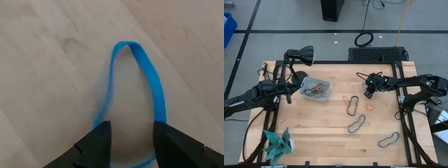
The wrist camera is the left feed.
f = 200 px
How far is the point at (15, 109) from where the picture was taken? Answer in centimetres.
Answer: 11.1cm
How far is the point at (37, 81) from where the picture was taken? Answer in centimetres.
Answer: 11.5cm
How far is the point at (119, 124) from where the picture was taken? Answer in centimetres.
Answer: 11.4cm
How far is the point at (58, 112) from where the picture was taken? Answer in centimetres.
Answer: 11.2cm
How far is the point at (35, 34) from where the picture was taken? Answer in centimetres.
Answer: 12.1cm
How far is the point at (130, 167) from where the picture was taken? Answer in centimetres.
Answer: 10.9cm
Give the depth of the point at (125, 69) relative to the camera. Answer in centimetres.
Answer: 12.0cm
